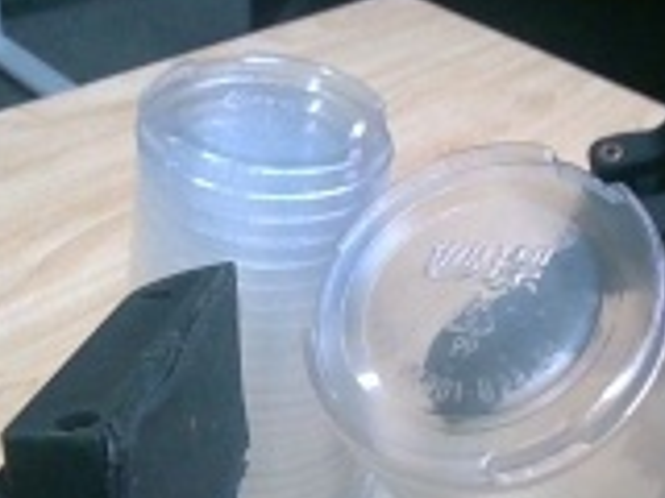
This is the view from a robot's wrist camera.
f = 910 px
Camera-to-cup at (525, 408) range?
[A] 6.8cm
[B] 10.8cm
[B] 10.8cm
Taking depth into account, what's the distance between point (172, 172) and the cup at (525, 408)?
[A] 9.0cm
[B] 16.9cm
[A] 9.0cm
Given 20cm, is point (521, 259) nearer the camera than that?
[A] No
[B] Yes
[B] Yes
I'd like the distance from the camera to point (563, 346).
[A] 6.9cm
[B] 11.2cm
[B] 11.2cm
Which one is less deep in the scene, point (172, 14) or point (147, 130)?
[A] point (147, 130)
[B] point (172, 14)
[A] point (147, 130)
Say the depth of point (172, 172).
[A] 8.1cm
[B] 17.3cm
[B] 17.3cm
How far do you reckon point (147, 130) is from point (521, 259)?
[A] 8.2cm
[B] 3.3cm
[C] 13.0cm
[D] 5.2cm
[A] 8.2cm
Work out how far point (421, 346) is from the camera's viewpoint.
[A] 21.4cm
[B] 12.1cm
[C] 37.9cm
[B] 12.1cm
